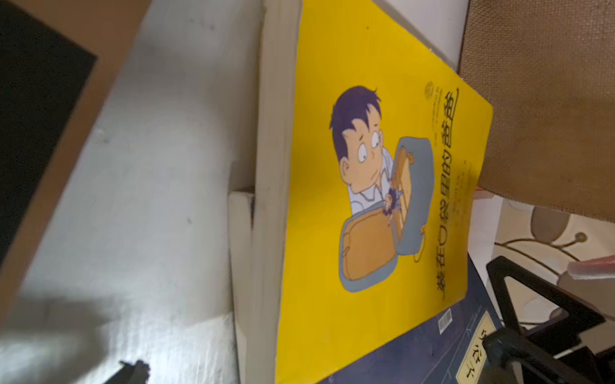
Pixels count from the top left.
| estimated 3D distance, the point at column 539, row 7 to the point at column 460, row 315 | 0.248 m |
| the point at column 539, row 7 farther than the point at column 414, row 175 by | 0.083 m |
| the point at column 277, row 53 z distance from camera | 0.114 m |
| depth gap the point at column 460, row 315 vs the point at column 75, row 321 | 0.196 m |
| the point at column 508, row 45 camera depth | 0.282 m |
| the point at column 508, row 62 distance from lens | 0.281 m |
| the point at column 508, row 45–the point at column 508, row 62 distance | 0.013 m |
| the point at column 414, row 175 distance from the point at column 75, row 321 | 0.159 m |
